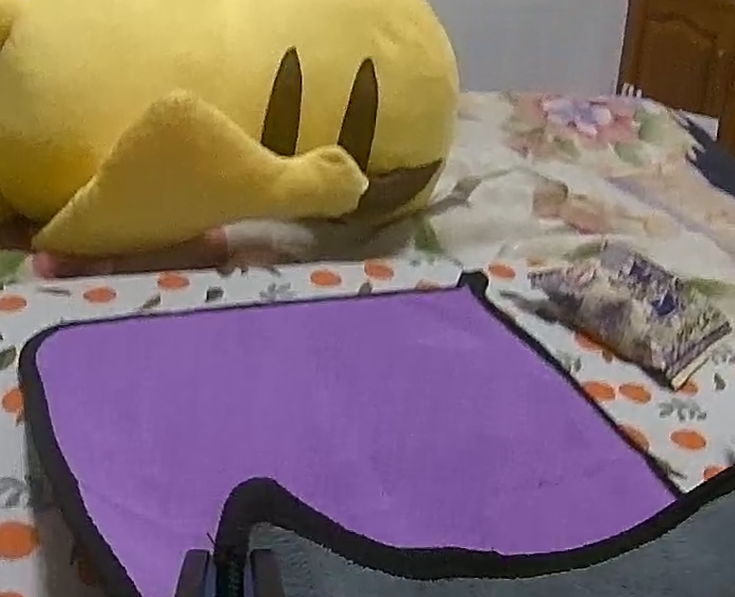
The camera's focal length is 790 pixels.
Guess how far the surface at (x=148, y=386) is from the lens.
The surface at (x=148, y=386) sits about 0.384m away.
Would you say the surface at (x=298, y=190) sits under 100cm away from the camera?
yes
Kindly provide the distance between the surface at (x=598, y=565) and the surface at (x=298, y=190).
approx 0.371m
